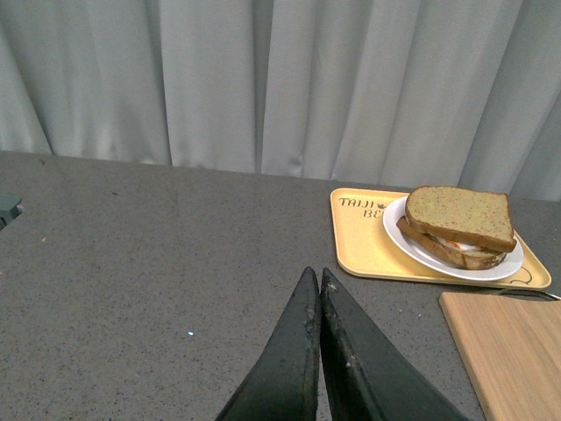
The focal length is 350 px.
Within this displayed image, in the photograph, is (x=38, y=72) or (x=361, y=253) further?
(x=38, y=72)

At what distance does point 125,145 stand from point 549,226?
0.824 meters

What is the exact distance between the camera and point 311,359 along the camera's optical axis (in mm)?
65

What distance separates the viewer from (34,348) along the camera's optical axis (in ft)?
1.200

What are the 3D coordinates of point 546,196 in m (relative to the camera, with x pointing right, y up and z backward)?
(0.550, 0.041, -0.716)

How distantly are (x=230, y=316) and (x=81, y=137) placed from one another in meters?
0.542

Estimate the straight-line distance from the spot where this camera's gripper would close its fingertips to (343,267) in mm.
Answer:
403

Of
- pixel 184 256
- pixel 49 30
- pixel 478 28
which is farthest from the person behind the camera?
pixel 49 30

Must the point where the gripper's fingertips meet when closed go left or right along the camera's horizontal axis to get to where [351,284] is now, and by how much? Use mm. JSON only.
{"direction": "right", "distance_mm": 86}

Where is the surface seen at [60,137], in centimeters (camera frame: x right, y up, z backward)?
(-45.6, 16.3, -72.1)

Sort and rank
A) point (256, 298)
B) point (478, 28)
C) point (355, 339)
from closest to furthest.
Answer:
point (355, 339) < point (256, 298) < point (478, 28)

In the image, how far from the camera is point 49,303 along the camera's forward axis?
41.6 centimetres

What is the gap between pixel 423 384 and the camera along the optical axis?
60 millimetres

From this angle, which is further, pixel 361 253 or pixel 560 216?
pixel 560 216

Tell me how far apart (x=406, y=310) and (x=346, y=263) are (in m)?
0.103

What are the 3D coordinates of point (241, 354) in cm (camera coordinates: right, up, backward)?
(-4.2, -15.0, -37.6)

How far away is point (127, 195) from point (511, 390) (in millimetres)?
614

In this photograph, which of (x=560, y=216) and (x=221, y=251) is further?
(x=560, y=216)

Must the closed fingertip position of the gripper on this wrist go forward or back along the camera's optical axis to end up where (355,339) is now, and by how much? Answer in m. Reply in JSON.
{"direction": "back", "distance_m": 0.032}

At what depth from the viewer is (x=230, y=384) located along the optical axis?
0.347 meters

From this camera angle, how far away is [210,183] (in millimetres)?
677

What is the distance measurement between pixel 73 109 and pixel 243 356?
0.604 metres

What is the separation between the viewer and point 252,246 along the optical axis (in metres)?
0.529

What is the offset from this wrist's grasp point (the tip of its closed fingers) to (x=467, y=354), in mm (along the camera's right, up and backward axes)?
(195, -133, -277)

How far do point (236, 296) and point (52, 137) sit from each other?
0.570 metres

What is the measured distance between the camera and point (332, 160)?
2.280ft

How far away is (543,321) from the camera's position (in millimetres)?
426
